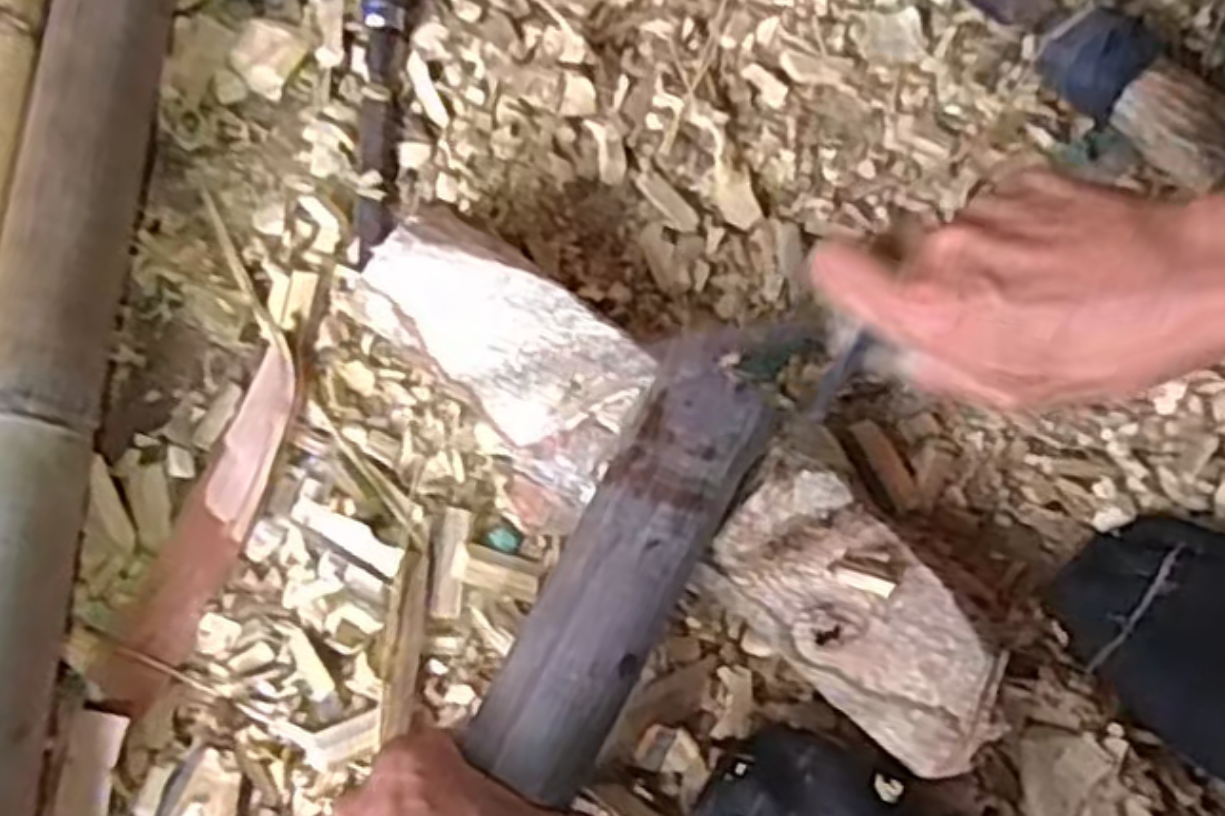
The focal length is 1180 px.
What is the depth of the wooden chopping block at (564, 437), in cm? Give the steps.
Edges: (361, 271), (998, 689)
Real size: about 34.0 cm
Size in pixels = sqrt((998 - 361)^2 + (689 - 271)^2) = 762 px
Distance = focal length * real size / size in pixels = 1180 * 34.0 / 762 = 52.7 cm
